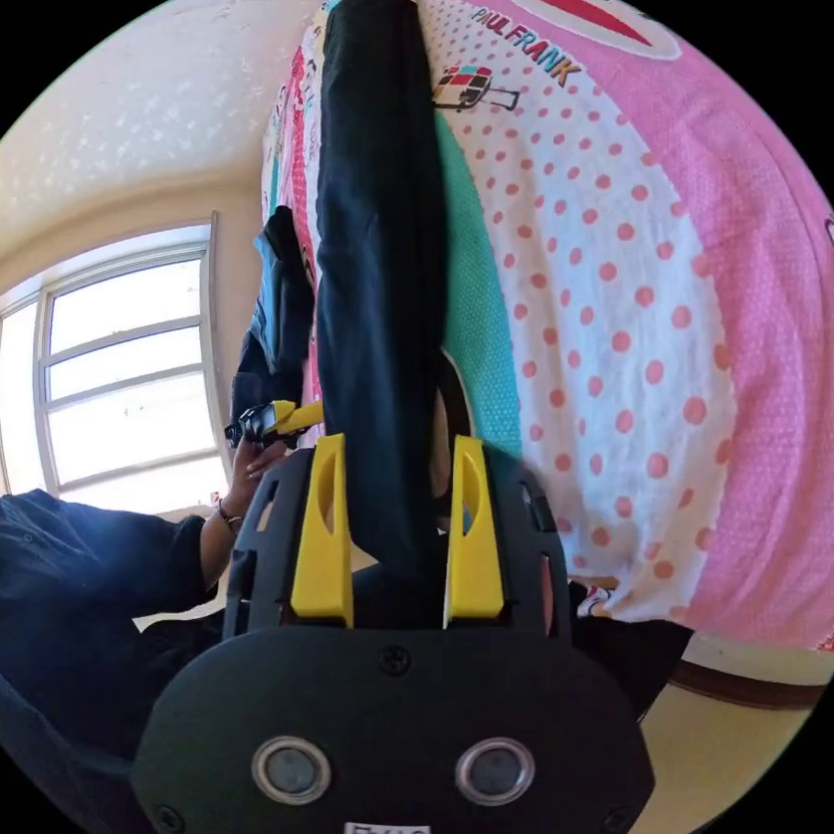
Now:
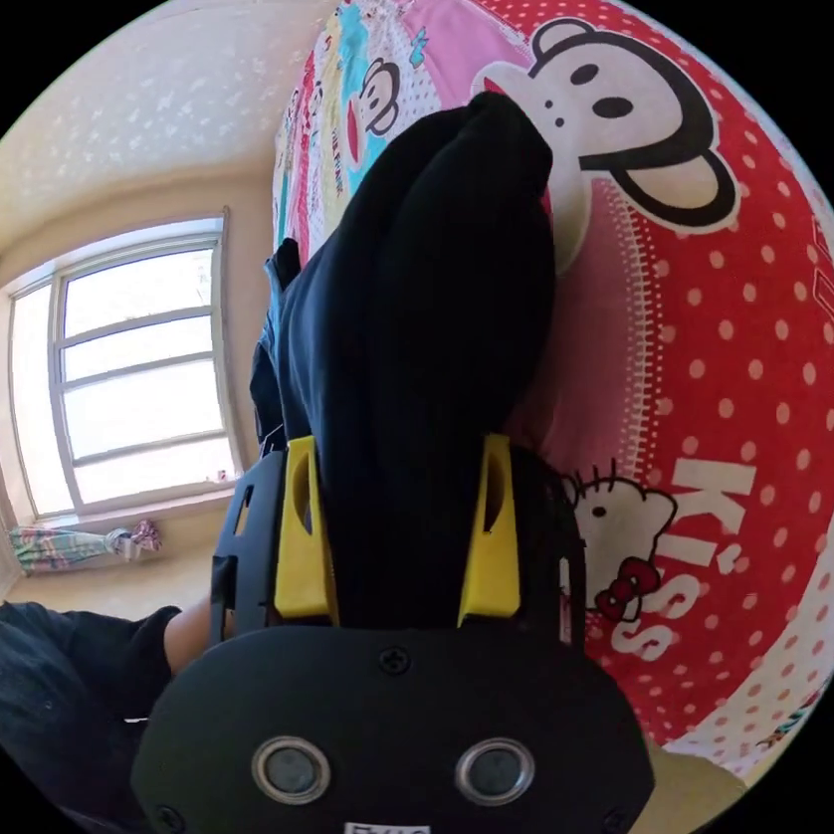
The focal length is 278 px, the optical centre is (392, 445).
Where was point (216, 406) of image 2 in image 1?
[207, 422]
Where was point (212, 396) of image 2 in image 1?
[203, 412]
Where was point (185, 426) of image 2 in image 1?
[175, 443]
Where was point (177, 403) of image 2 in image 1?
[166, 419]
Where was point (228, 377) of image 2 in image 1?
[218, 389]
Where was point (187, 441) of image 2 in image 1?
[177, 459]
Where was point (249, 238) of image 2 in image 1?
[238, 242]
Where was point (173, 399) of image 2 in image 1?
[162, 415]
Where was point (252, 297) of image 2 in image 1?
[241, 304]
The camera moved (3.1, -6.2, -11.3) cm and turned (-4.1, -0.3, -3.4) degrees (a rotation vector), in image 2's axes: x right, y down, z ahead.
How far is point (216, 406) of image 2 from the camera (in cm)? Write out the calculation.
Same point in image 1: (207, 422)
Lens distortion: too large to triangulate
Depth: about 150.7 cm
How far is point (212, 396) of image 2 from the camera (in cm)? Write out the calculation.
Same point in image 1: (203, 412)
Lens distortion: too large to triangulate
Depth: about 148.5 cm
